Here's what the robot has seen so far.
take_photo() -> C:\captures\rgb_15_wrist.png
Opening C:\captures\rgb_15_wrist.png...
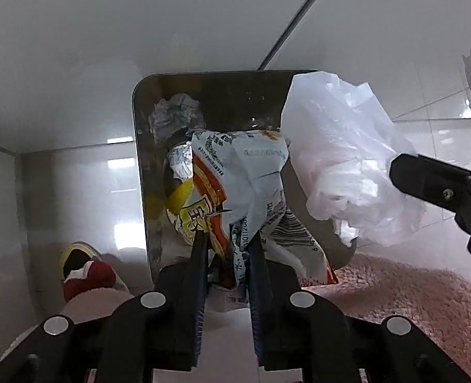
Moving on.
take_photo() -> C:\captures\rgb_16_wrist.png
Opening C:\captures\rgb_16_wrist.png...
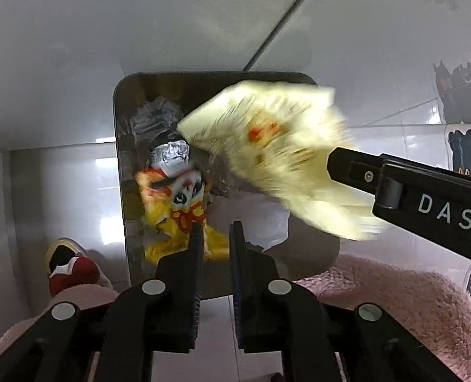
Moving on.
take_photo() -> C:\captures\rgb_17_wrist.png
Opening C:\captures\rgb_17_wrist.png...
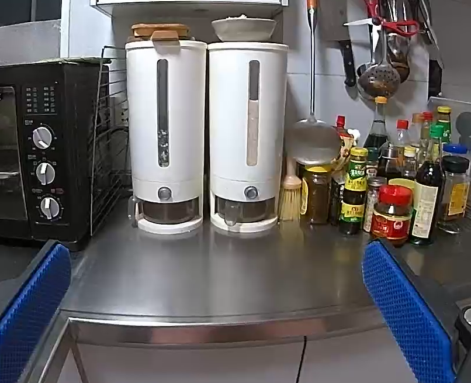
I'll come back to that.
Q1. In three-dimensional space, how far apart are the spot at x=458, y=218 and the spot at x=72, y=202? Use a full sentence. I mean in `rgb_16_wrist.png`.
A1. The direct distance between the spot at x=458, y=218 and the spot at x=72, y=202 works out to 58.4 centimeters.

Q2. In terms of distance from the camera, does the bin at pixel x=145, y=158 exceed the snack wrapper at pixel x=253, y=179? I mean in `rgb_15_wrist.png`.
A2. yes

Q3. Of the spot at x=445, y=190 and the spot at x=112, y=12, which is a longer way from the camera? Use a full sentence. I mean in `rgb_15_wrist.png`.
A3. Between the spot at x=445, y=190 and the spot at x=112, y=12, the one lying at greater depth is the spot at x=112, y=12.

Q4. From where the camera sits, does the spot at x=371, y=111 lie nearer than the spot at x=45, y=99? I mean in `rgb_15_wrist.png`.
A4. yes

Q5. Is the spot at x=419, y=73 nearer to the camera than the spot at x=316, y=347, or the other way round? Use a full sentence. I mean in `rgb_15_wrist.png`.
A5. Between the spot at x=316, y=347 and the spot at x=419, y=73, the one closer to the camera is the spot at x=316, y=347.

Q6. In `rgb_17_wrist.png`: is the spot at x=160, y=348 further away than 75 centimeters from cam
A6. no

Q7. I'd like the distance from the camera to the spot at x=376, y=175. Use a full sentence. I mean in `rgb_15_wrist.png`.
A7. In camera coordinates, the spot at x=376, y=175 has a depth of 14.4 centimeters.

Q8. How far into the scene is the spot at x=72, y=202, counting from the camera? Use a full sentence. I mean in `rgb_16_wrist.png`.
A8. Along the camera's viewing axis, the spot at x=72, y=202 is 50.9 centimeters out.

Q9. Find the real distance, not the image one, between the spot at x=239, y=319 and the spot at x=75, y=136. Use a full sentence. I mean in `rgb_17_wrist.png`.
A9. The real-world distance between the spot at x=239, y=319 and the spot at x=75, y=136 is approximately 41.2 centimeters.

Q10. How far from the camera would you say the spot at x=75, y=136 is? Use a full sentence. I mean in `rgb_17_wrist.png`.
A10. The camera is separated from the spot at x=75, y=136 by 58.7 centimeters.

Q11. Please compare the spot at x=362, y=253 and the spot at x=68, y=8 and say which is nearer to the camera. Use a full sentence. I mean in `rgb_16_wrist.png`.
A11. Depth-wise, of the spot at x=362, y=253 and the spot at x=68, y=8, the nearer is the spot at x=68, y=8.

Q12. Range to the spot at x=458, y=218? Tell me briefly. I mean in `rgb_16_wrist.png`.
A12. The spot at x=458, y=218 sits 6.6 centimeters from the camera.

